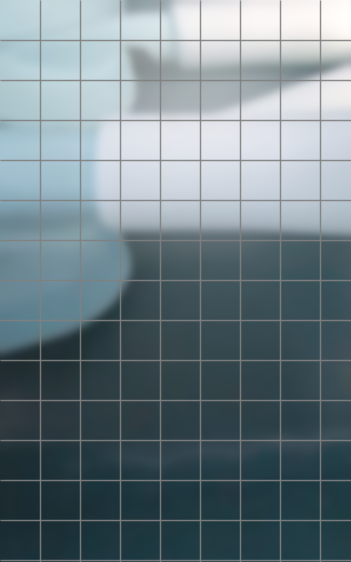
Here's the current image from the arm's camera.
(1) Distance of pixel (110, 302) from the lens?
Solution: ~0.118 m
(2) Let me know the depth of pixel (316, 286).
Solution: ~0.124 m
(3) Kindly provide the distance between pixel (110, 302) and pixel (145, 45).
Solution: ~0.069 m
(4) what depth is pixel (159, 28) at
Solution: ~0.121 m
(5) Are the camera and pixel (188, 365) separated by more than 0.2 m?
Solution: nope
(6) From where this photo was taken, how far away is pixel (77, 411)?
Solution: ~0.123 m
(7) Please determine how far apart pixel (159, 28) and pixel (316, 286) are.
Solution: ~0.082 m
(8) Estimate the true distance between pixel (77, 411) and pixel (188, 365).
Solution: ~0.025 m
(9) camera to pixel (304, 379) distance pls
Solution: ~0.122 m
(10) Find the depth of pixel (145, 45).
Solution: ~0.122 m
